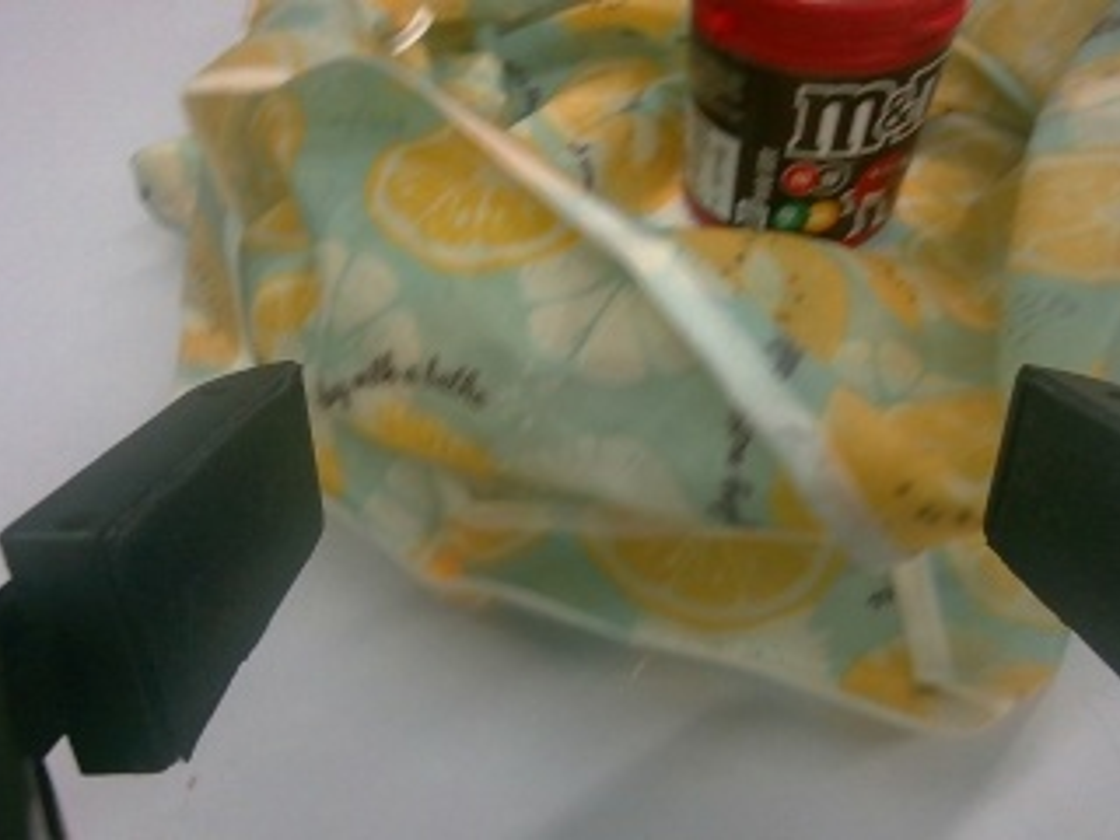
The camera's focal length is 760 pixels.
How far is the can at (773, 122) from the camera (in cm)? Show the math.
Physical size ≈ 5.7 cm
Edge pixels: (687, 122), (922, 122)
Size in pixels = 922 - 687 = 235 px
Depth = focal length * physical size / size in pixels = 760 * 5.7 / 235 = 18.4 cm
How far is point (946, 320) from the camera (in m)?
0.192
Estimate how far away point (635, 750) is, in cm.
15.0
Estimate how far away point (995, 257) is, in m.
0.206
